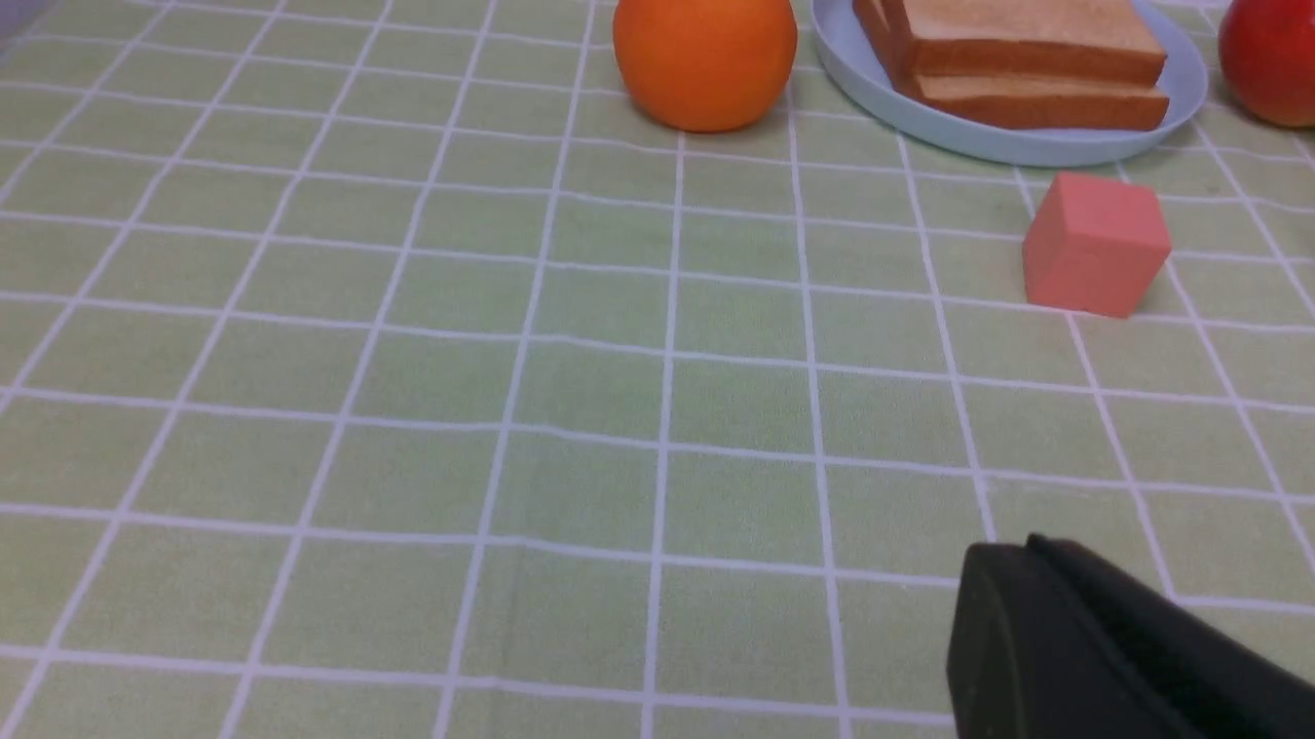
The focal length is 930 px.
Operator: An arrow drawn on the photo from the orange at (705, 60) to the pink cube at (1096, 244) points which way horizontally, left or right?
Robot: right
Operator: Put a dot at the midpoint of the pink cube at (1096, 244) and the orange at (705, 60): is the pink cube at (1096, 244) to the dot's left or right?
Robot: right
